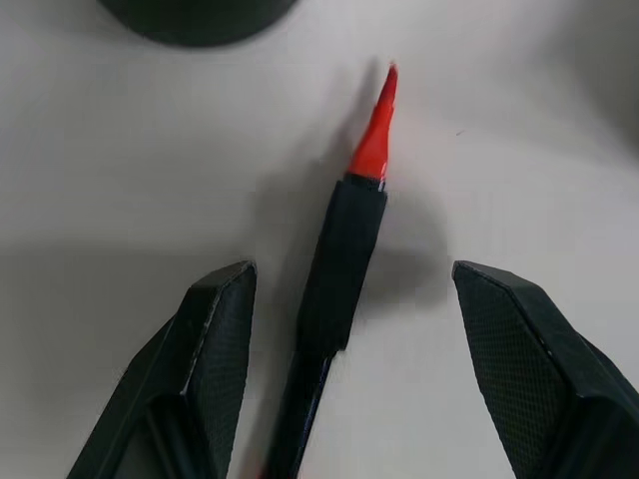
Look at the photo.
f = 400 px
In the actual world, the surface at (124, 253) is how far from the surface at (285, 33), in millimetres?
about 72 millimetres
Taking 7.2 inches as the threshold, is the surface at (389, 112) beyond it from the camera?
no
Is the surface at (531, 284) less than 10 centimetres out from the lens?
yes
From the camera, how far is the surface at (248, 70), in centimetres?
about 10.4 centimetres
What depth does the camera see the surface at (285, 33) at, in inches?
about 4.1 inches
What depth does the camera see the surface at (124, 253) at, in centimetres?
about 10.3 centimetres
